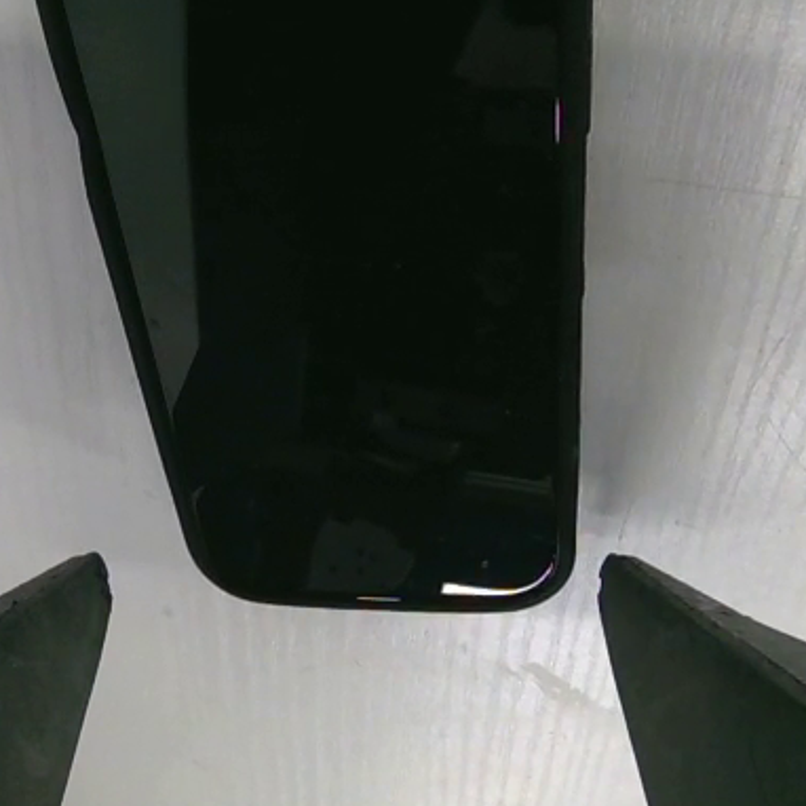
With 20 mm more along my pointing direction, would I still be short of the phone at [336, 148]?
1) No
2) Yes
2
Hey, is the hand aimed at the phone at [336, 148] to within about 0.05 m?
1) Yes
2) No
2
